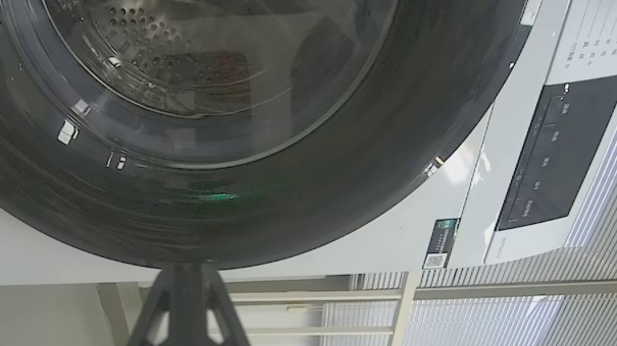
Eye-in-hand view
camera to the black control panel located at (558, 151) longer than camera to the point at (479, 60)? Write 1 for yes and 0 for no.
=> 1
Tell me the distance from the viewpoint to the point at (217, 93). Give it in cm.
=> About 43.5 centimetres
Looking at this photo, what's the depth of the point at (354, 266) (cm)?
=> About 53.3 centimetres
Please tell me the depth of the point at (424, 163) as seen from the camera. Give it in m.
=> About 0.423 metres
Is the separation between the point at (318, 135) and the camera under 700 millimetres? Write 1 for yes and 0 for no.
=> 1
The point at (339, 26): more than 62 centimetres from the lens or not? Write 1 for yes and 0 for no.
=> 0
